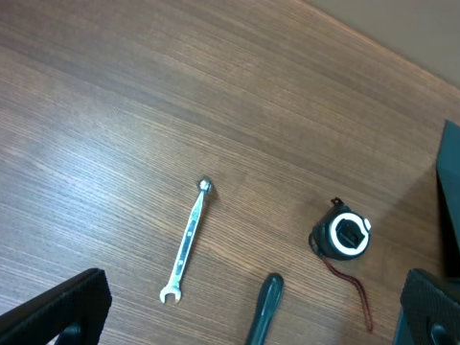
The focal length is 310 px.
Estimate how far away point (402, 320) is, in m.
0.35
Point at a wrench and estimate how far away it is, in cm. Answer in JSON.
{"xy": [205, 186], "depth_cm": 33.8}
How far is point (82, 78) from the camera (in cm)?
34.6
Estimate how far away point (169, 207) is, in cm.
32.8
